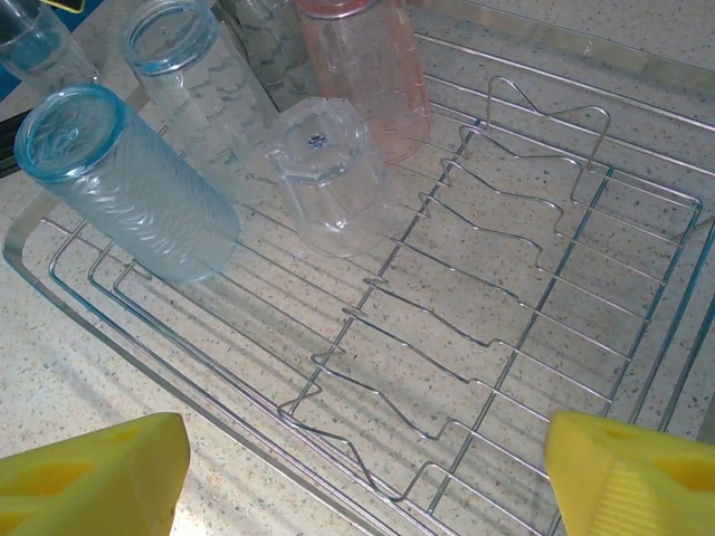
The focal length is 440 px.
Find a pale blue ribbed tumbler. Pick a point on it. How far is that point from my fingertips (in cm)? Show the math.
Where the fingertips would meet: pixel (365, 434), depth ≈ 9.3 cm
Pale blue ribbed tumbler: pixel (83, 144), depth ≈ 23.5 cm
Forward = object depth − fingertip depth = 23.5 − 9.3 = 14.2 cm
Right of the fingertips ≈ -15.1 cm
Down from the fingertips ≈ -10.4 cm
Distance = √(forward² + right² + down²) = √(14.2² + (-15.1)² + (-10.4)²) = 23.2 cm
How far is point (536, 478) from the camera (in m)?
0.281
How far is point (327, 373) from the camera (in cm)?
33.1
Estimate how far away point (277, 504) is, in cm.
30.2
